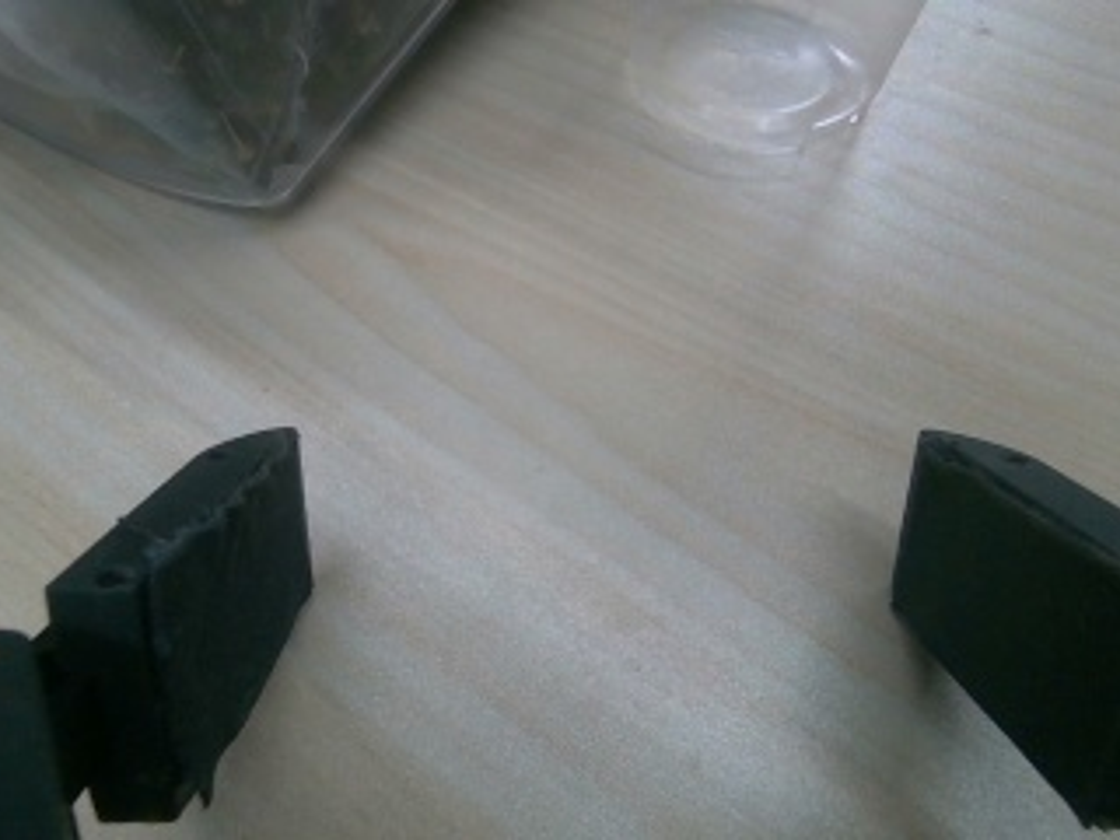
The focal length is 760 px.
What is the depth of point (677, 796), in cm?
9.0
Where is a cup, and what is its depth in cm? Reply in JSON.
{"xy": [757, 75], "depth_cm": 15.0}
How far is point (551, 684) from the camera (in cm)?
9.6
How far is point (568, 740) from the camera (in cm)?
9.3
